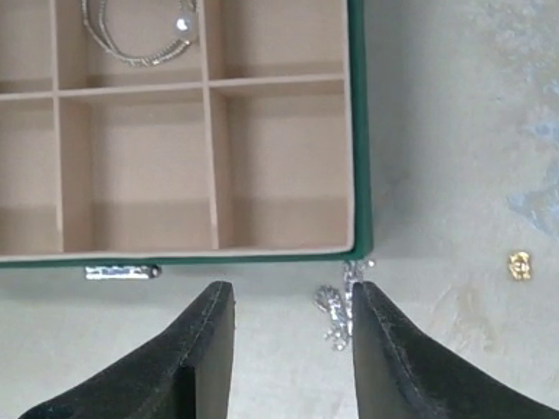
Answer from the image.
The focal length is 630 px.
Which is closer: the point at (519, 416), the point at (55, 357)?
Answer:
Pretty sure it's the point at (519, 416).
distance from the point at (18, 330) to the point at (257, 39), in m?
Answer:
approx 0.215m
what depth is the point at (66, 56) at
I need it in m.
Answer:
0.331m or so.
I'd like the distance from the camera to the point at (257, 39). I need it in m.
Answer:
It's 0.330m away.
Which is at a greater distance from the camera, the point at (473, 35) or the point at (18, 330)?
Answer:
The point at (18, 330) lies farther out.
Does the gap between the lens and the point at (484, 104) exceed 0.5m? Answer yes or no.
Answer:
No.
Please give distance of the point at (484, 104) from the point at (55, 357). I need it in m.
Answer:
Best guess: 0.273m.
